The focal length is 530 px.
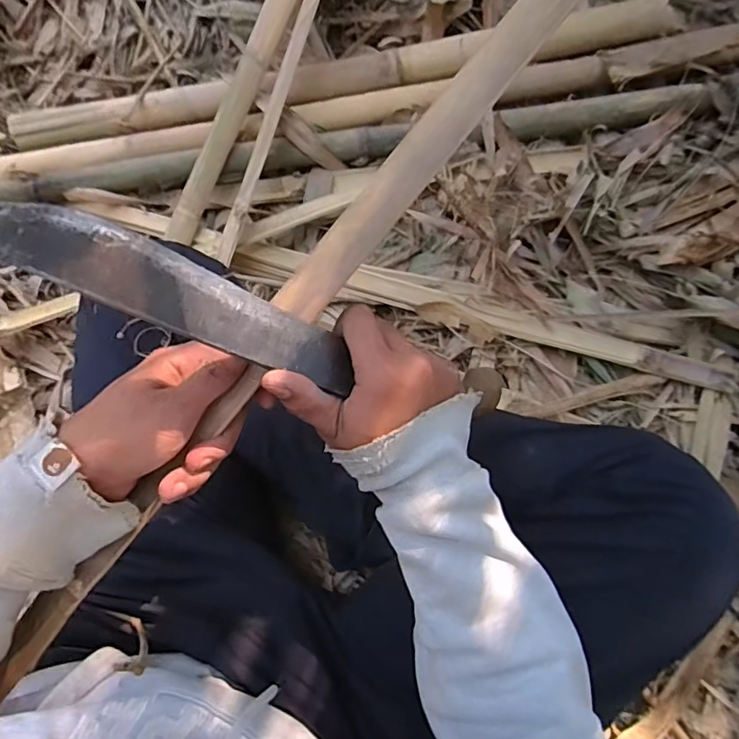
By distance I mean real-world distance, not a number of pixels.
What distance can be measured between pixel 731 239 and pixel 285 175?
23.09 inches

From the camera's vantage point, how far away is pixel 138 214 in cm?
76.0

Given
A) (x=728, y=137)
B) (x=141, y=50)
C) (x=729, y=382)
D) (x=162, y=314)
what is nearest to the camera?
(x=162, y=314)

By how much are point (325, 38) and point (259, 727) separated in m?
0.865

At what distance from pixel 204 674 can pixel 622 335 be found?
585 mm

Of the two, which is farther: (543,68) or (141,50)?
(141,50)

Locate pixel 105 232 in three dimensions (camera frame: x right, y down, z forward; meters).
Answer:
(-0.110, -0.056, 0.230)

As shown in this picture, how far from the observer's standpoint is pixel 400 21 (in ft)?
2.643

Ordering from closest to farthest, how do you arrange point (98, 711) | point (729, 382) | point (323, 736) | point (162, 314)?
point (162, 314) → point (98, 711) → point (323, 736) → point (729, 382)

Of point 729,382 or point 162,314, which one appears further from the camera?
point 729,382

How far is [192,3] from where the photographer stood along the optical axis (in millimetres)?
919

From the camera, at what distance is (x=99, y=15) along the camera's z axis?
917 millimetres

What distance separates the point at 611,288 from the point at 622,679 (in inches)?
19.62

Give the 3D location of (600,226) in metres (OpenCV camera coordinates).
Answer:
(0.307, -0.185, 0.697)

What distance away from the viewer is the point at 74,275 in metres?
0.219

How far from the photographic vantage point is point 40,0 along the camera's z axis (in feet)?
3.019

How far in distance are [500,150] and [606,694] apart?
0.634m

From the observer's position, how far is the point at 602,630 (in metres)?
0.345

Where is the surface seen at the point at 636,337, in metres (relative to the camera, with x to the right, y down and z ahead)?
(0.336, -0.036, 0.648)

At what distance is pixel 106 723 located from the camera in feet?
0.949

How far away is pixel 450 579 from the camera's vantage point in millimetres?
312

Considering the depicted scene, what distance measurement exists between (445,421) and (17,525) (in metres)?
0.240

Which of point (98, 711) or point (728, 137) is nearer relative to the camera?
point (98, 711)
